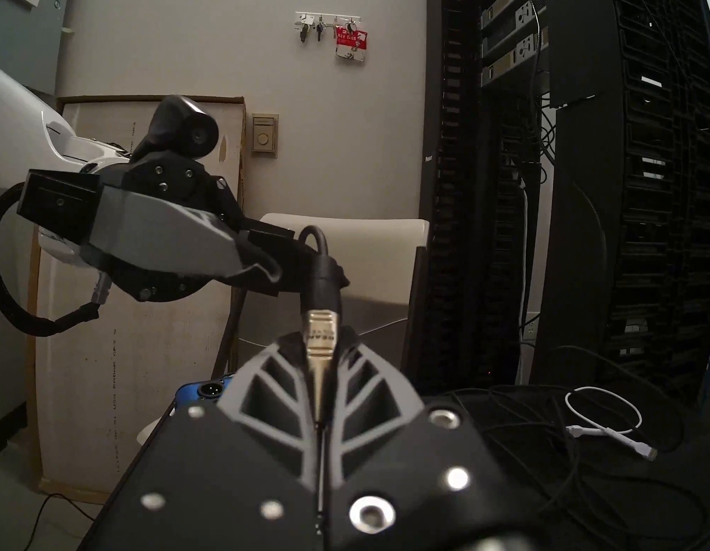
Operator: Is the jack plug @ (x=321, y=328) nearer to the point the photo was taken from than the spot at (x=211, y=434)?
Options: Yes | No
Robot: No
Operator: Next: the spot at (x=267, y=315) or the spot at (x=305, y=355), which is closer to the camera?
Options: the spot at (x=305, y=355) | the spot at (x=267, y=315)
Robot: the spot at (x=305, y=355)
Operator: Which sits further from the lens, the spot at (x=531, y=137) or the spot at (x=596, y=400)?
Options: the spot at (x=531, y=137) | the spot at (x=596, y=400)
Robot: the spot at (x=531, y=137)
